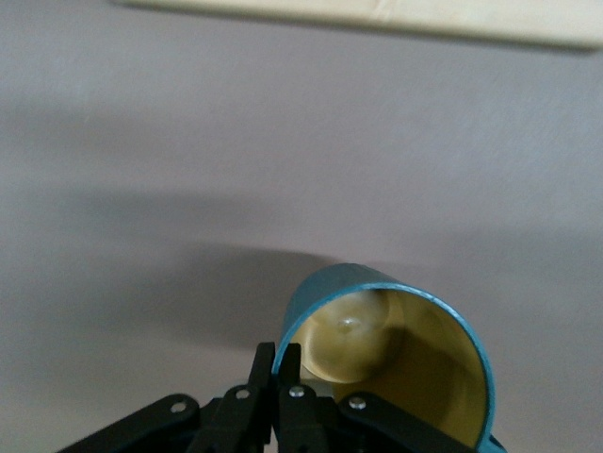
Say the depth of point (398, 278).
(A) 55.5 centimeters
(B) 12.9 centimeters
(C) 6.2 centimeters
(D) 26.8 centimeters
D
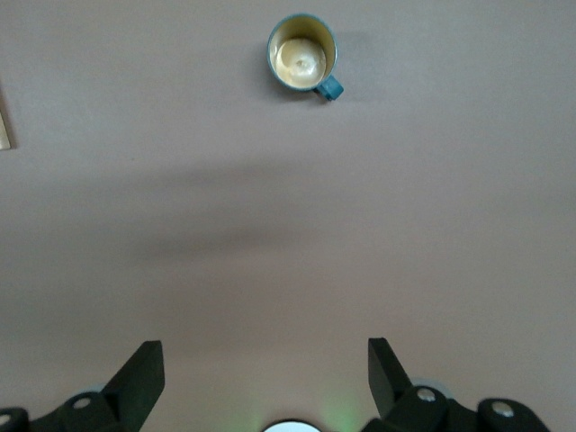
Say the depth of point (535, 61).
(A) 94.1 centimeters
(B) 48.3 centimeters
B
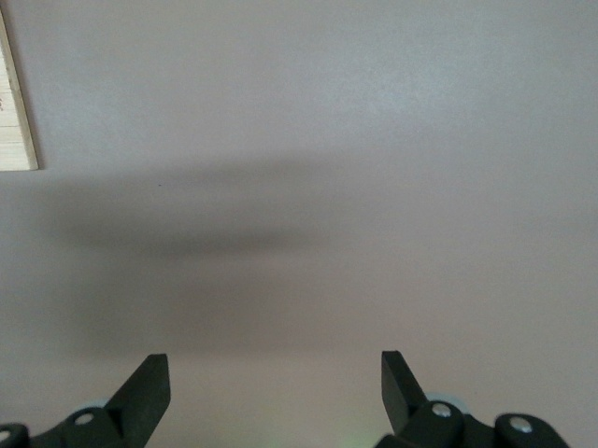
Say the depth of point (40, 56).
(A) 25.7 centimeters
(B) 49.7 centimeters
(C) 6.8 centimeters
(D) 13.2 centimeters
B
